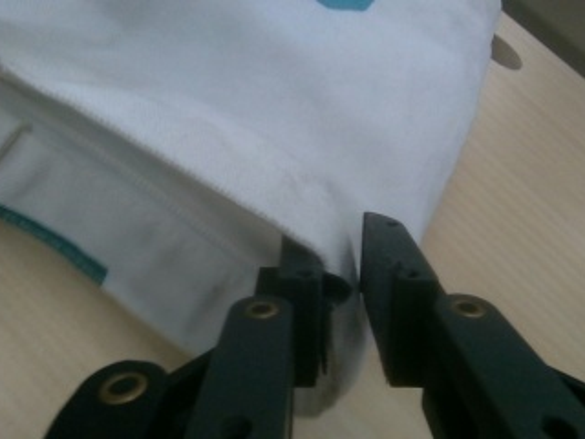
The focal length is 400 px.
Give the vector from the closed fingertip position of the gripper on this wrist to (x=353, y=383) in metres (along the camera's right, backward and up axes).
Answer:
(0.007, -0.012, -0.045)

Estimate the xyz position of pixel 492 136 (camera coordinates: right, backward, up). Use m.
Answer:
(0.126, -0.245, 0.052)

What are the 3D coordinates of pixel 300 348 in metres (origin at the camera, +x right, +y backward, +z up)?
(0.002, -0.076, -0.025)

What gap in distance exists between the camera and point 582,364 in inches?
6.86

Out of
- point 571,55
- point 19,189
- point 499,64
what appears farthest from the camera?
point 571,55

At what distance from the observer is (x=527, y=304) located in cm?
18.1

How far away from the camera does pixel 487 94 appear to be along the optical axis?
10.71 inches

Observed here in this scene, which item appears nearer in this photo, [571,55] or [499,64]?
[499,64]

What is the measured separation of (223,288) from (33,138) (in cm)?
6.2

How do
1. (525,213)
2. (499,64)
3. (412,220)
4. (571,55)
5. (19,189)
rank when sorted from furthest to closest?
(571,55)
(499,64)
(525,213)
(412,220)
(19,189)

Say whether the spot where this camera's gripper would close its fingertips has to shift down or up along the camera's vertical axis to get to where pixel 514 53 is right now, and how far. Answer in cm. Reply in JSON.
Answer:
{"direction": "up", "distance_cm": 14.6}

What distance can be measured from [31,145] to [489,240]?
18.9 cm

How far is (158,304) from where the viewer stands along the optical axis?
0.098 m

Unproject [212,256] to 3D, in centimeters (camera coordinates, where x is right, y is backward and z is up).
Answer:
(-2.1, -10.5, -1.0)

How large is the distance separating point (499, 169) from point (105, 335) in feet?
0.719

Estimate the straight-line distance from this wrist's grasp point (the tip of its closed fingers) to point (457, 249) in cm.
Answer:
9.5

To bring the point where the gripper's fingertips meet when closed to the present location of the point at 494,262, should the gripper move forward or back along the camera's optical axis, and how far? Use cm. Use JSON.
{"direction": "forward", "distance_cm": 7.4}

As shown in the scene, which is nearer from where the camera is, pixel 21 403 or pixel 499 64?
pixel 21 403

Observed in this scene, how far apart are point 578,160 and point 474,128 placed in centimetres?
9.4

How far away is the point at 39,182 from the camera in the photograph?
0.101m

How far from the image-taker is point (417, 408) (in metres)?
0.136

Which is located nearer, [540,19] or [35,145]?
[35,145]

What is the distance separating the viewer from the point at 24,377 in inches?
3.99

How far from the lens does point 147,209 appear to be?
0.104 m

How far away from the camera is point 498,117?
10.26 inches

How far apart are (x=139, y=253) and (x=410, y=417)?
10.3 cm
